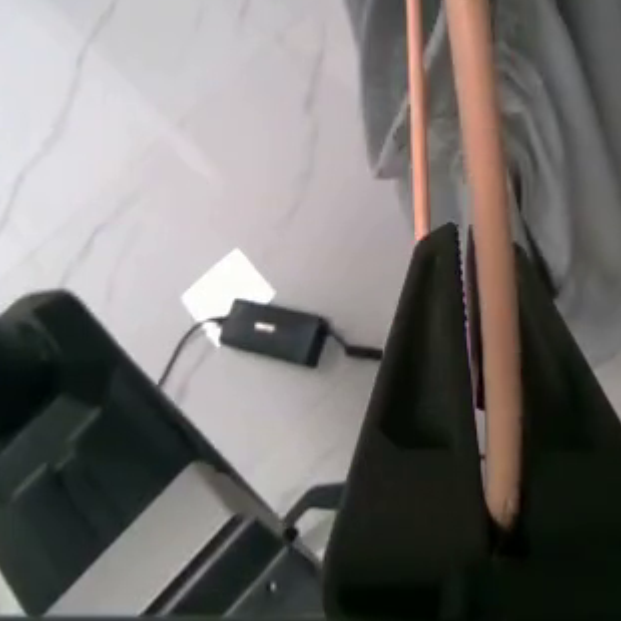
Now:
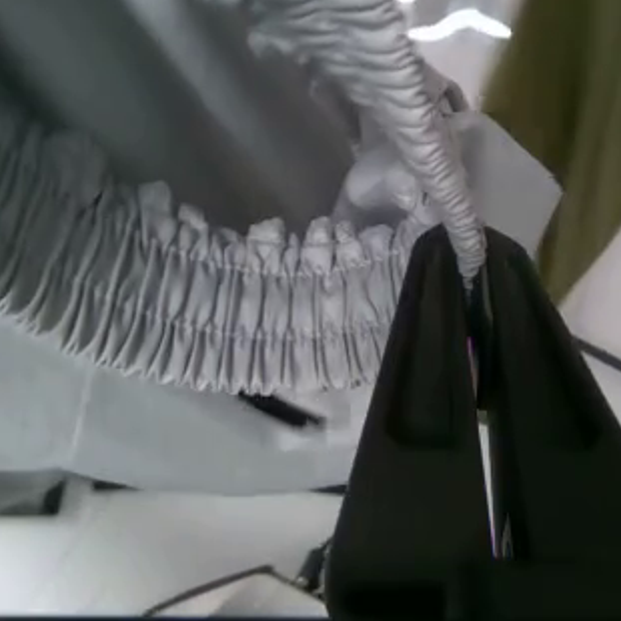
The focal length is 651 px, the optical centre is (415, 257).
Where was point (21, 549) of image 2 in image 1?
[284, 387]
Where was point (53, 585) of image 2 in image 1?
[305, 423]
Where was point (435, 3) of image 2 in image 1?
out of view
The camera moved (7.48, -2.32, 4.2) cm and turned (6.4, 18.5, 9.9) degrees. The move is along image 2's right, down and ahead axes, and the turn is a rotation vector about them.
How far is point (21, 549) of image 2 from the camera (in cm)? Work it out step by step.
Match in image 1: (284, 387)
Lens distortion: too large to triangulate
Depth ≈ 105.6 cm
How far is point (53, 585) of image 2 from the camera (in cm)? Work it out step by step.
Match in image 1: (305, 423)
Lens distortion: too large to triangulate
Depth ≈ 102.9 cm
